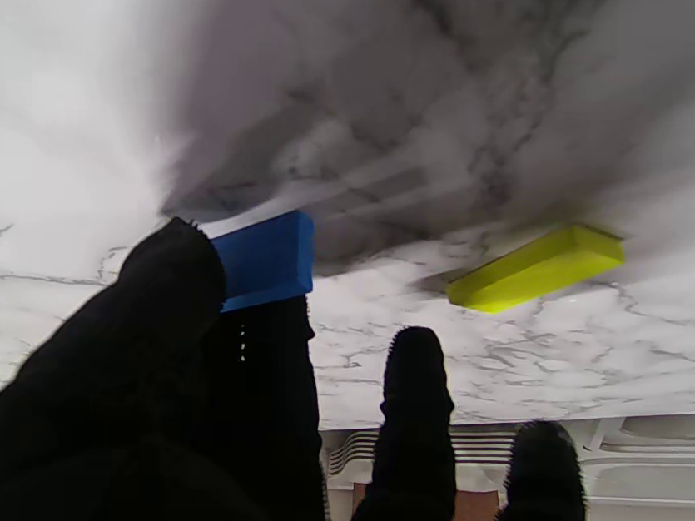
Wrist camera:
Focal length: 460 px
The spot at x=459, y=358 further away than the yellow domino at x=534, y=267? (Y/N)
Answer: Y
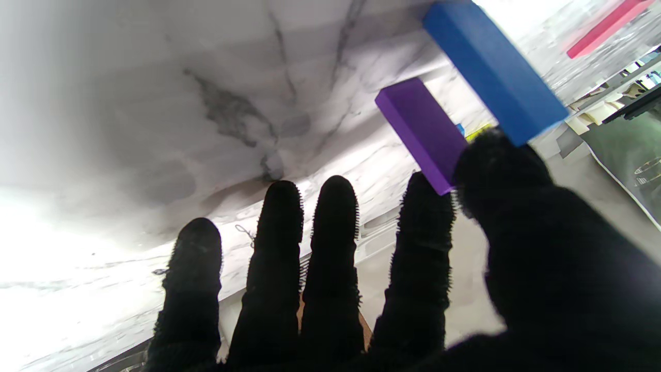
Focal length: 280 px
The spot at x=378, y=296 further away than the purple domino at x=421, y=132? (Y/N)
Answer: Y
